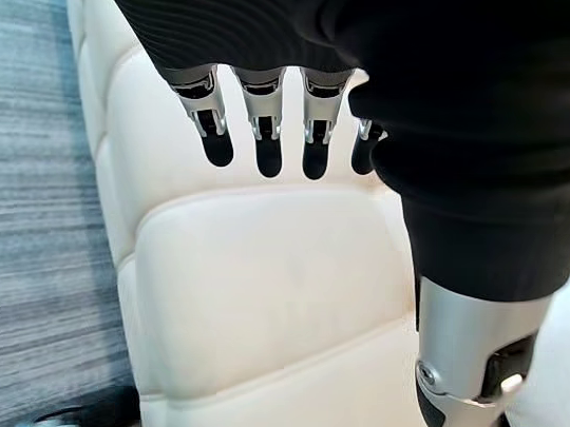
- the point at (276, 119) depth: 16.8 cm
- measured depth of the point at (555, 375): 38.6 cm
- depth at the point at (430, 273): 6.6 cm
